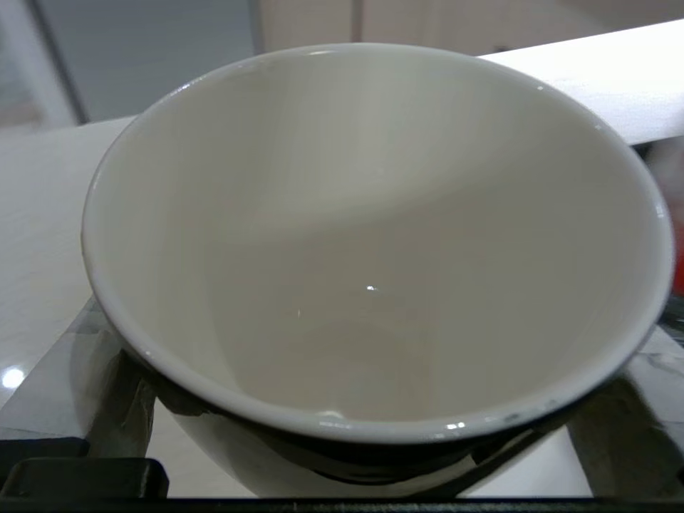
Input: Can you tell how far the surface at column 52, row 276 is from the camera? Answer in a sentence.
Output: The estimated depth of the surface at column 52, row 276 from the camera is 30.6cm.
Input: Can you tell how far the surface at column 56, row 25 is from the camera? Answer in a sentence.
Output: The estimated depth of the surface at column 56, row 25 from the camera is 123.3cm.
Input: Can you tell how far the surface at column 439, row 23 is from the camera? Answer in a sentence.
Output: The estimated depth of the surface at column 439, row 23 from the camera is 169.0cm.
Input: Can you tell how far the surface at column 22, row 245 is from the camera? Answer in a sentence.
Output: The estimated depth of the surface at column 22, row 245 from the camera is 32.6cm.
Input: Can you tell how far the surface at column 556, row 69 is from the camera? Answer in a sentence.
Output: The estimated depth of the surface at column 556, row 69 from the camera is 51.3cm.
Input: Can you tell how far the surface at column 156, row 68 is from the camera? Answer in a sentence.
Output: The estimated depth of the surface at column 156, row 68 from the camera is 141.7cm.
Input: How far from the camera would you say the surface at column 81, row 155 is? Answer in a sentence.
Output: The camera depth at the surface at column 81, row 155 is 40.9cm.
